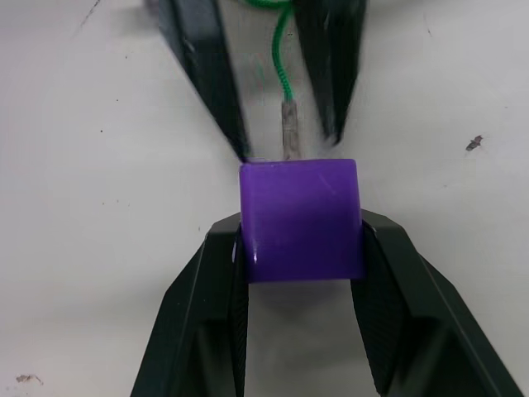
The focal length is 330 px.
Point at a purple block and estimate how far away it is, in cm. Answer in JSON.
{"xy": [302, 218], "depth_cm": 7.7}
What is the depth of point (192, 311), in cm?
6.1
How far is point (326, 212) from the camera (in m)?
0.077
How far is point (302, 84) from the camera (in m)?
0.101
